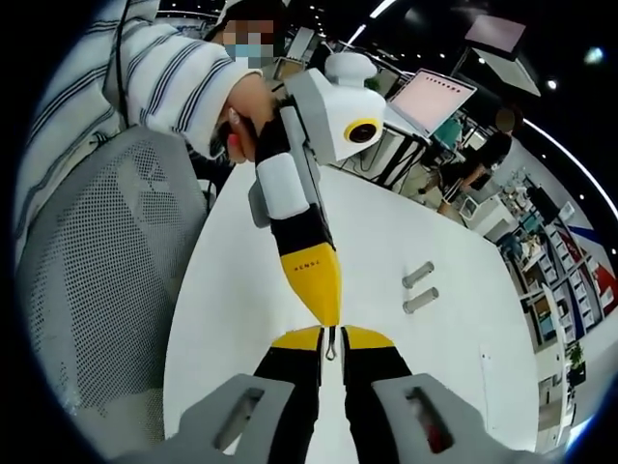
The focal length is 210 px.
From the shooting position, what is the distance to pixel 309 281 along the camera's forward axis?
0.334ft

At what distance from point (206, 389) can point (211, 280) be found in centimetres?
13.3

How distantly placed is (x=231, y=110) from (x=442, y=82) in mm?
696

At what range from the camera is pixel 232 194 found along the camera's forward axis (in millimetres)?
322

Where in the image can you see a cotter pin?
(330, 349)

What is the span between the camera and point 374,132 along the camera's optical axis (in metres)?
0.139

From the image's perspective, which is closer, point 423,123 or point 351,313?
point 351,313

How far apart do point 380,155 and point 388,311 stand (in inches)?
76.40

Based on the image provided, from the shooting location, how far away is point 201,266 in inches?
8.98

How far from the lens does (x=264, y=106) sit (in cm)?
11.1

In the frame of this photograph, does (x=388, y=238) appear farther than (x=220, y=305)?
Yes

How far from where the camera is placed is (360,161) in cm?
222.0

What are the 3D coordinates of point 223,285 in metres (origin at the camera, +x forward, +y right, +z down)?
(0.227, -0.121, 0.060)

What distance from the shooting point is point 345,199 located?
43.7cm

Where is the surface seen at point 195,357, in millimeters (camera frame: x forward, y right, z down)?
(160, -135, 129)

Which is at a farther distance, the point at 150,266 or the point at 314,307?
the point at 150,266

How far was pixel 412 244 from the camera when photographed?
438 mm

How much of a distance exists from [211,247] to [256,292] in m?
0.087
